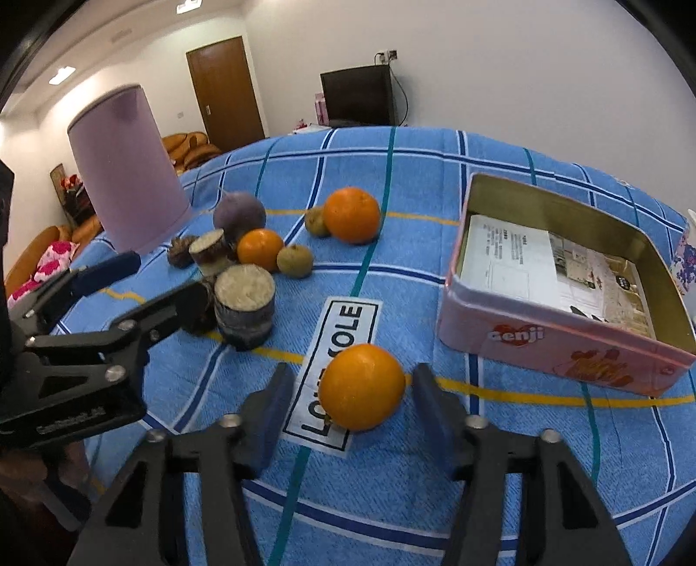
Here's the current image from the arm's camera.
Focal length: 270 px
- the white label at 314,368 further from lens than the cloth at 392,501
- Yes.
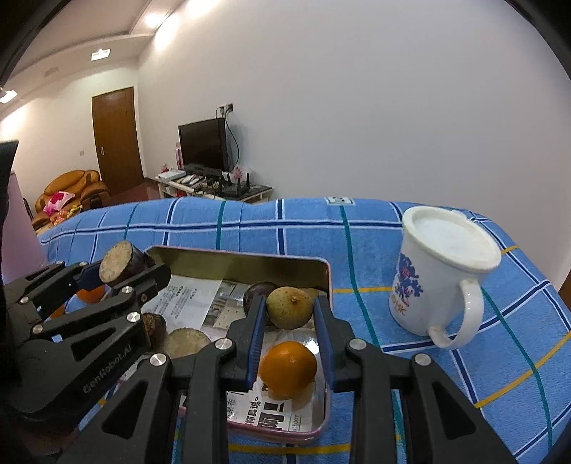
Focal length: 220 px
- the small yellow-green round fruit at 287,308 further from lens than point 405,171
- No.
